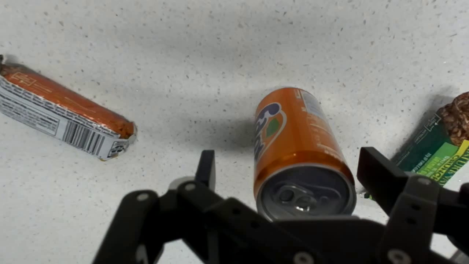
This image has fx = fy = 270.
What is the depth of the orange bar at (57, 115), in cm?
23.2
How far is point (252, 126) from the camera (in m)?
0.239
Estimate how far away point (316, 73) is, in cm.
21.4
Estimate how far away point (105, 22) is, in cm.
20.6
